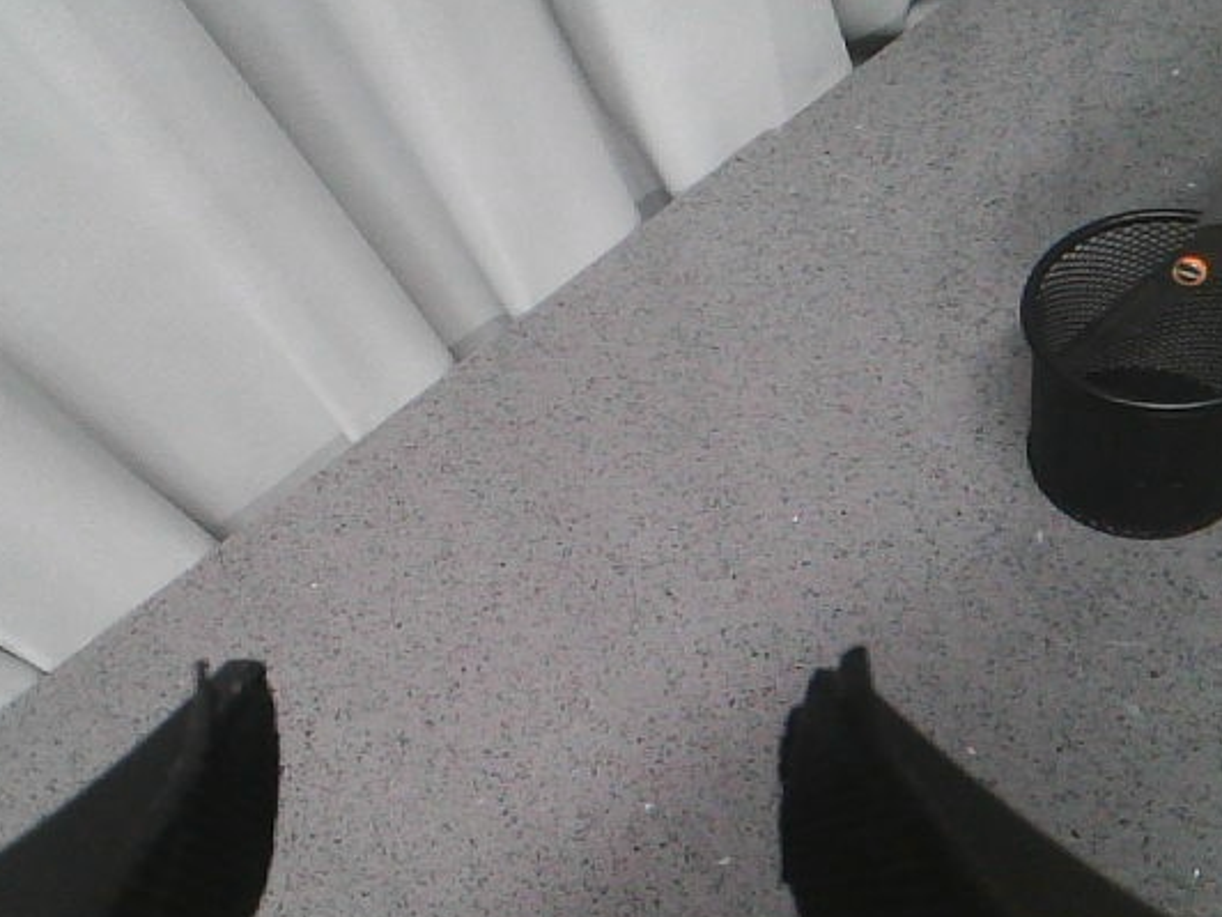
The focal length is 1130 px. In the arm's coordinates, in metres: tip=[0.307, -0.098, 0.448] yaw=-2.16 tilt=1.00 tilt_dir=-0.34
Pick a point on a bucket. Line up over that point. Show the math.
Bucket: pixel (1145, 375)
Where the gripper would land: below the picture
Error right in the picture ≈ 0.150 m
Error up in the picture ≈ 0.238 m
Picture right, in the arm's axes = (cos(yaw), sin(yaw)) = (cos(-2.16), sin(-2.16)) = (-0.556, -0.831)
Picture up, in the arm's axes = (-sin(yaw), cos(yaw)) = (0.831, -0.556)
Move = error right * picture right + error up * picture up = 0.150 * (-0.556, -0.831) + 0.238 * (0.831, -0.556) = (0.114, -0.257) m
Goal = tip + move = (0.307, -0.098) + (0.114, -0.257) = (0.421, -0.355) m
Distance to move = sqrt(0.114^2 + (-0.257)^2) = 0.281 m
Lined up already (within 0.02 m)? 0.281 >= 0.02, so no
